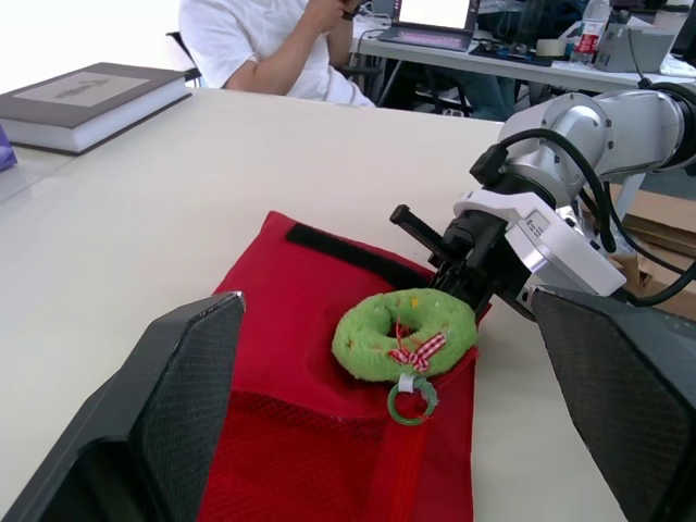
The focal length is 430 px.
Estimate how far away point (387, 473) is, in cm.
19.8
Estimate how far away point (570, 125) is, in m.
0.26
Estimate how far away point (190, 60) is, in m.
1.09
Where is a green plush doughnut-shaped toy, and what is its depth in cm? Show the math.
Location: (375, 338)
Endpoints: (332, 346), (475, 323)
Apparent size = √((475 - 332)² + (346 - 323)²) = 145 px
Real size ≈ 7.2 cm
Depth = focal length × real size / apparent size = 430 × 7.2 / 145 = 21.4 cm
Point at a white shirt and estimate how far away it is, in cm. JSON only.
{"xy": [273, 45], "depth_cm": 104.6}
